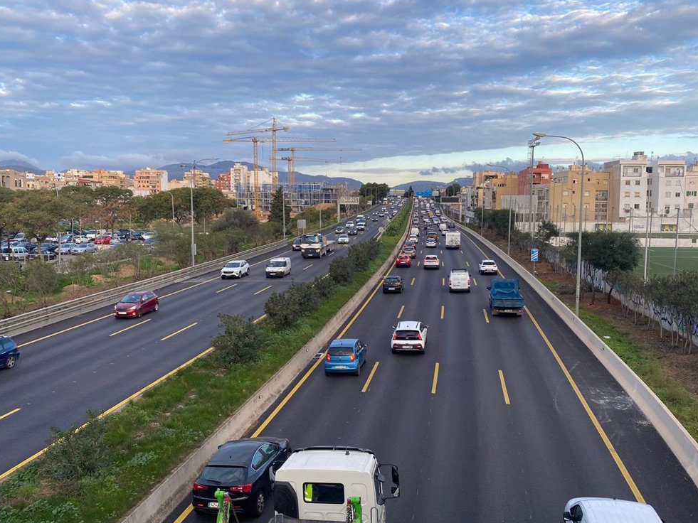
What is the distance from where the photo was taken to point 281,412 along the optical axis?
1780 centimetres

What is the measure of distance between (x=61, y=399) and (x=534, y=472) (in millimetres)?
14458

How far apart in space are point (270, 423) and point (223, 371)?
14.0 ft

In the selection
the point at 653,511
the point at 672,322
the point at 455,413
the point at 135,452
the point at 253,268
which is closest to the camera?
the point at 653,511

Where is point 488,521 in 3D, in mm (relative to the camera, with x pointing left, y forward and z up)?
(-2735, 11181, -5102)

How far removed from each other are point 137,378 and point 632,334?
23.4 meters

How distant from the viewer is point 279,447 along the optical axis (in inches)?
505

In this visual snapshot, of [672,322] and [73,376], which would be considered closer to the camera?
[73,376]

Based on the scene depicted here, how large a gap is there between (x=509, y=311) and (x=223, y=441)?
20.2 meters

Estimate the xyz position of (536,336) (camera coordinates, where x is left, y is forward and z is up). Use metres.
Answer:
(-8.99, 27.10, -3.60)

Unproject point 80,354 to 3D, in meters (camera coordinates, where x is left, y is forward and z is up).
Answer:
(11.22, 24.17, -3.87)

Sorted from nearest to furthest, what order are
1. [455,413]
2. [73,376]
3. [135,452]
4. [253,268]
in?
[135,452] < [455,413] < [73,376] < [253,268]

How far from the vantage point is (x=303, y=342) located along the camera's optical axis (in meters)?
24.0

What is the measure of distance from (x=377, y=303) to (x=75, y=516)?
2724 centimetres

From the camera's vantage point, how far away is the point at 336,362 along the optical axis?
69.8ft

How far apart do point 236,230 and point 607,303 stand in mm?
39421

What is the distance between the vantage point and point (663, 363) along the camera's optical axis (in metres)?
23.0

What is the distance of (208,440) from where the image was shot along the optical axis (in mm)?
14201

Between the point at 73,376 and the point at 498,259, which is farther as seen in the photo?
the point at 498,259

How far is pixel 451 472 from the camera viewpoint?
526 inches

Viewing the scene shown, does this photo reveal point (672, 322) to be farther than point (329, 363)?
Yes

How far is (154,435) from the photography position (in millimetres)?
14355

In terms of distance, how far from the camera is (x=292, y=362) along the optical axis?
2154cm
